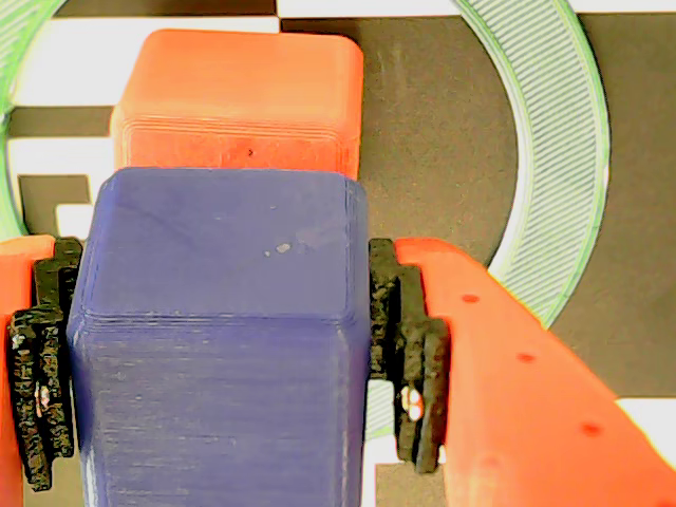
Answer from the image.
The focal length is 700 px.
The camera sees the green circle near <571, 158> at a depth of 192 millimetres.
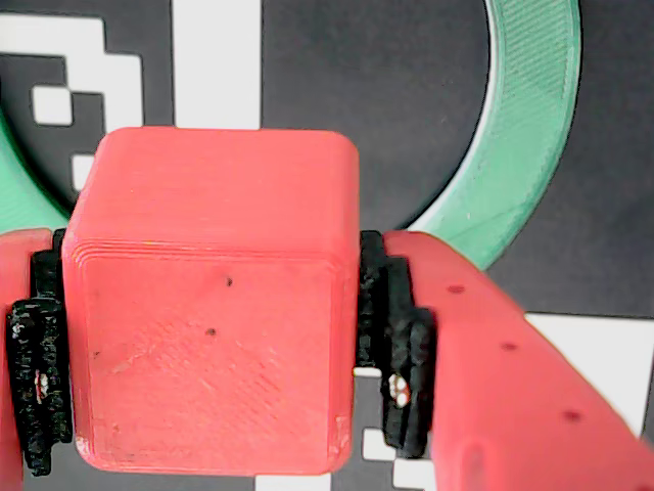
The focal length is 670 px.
The camera sees the spot at <453, 75> at a depth of 170 millimetres.
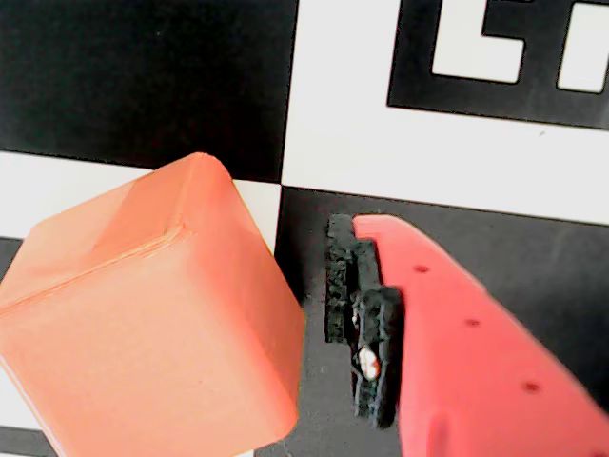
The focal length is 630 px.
The camera sees the spot at <366, 114> at a depth of 139 millimetres.
